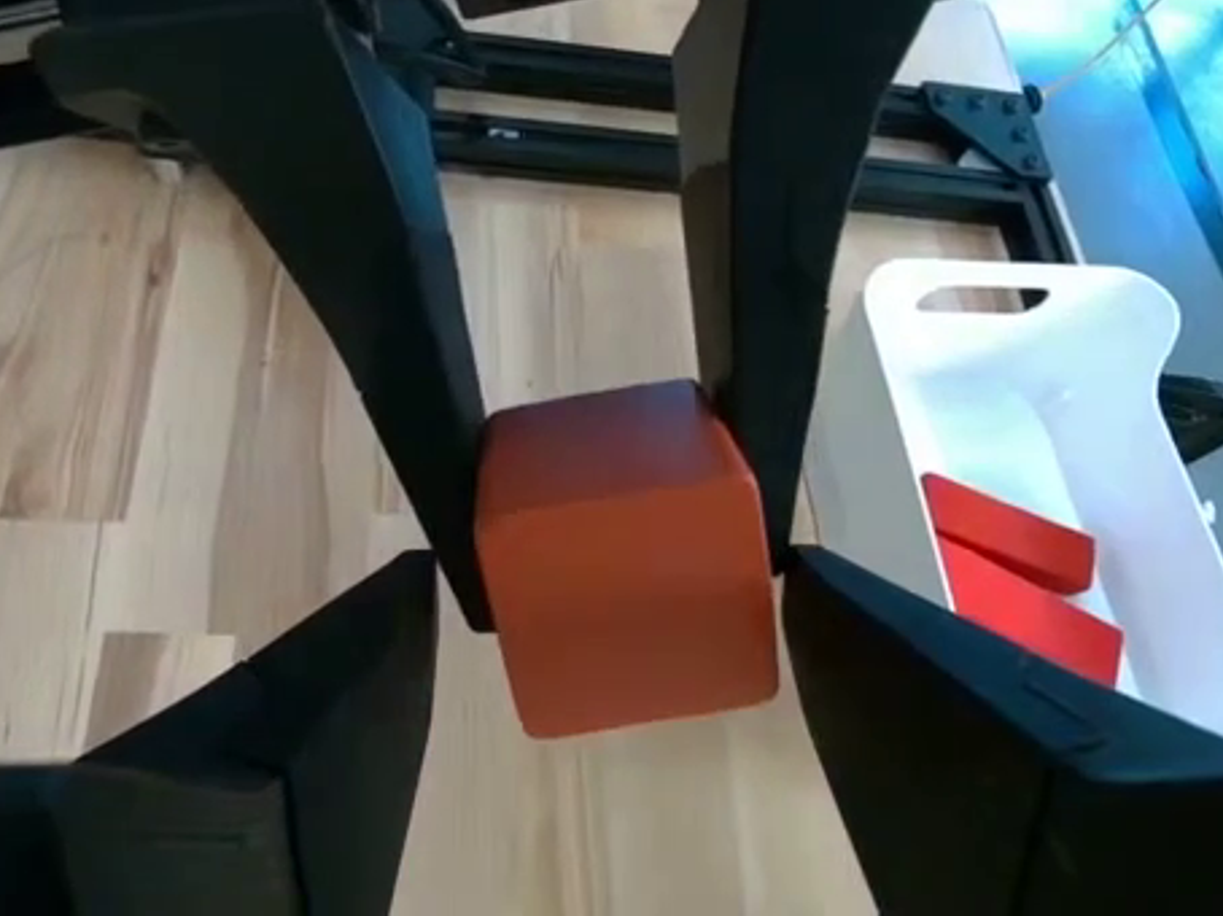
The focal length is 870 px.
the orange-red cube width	34 mm.
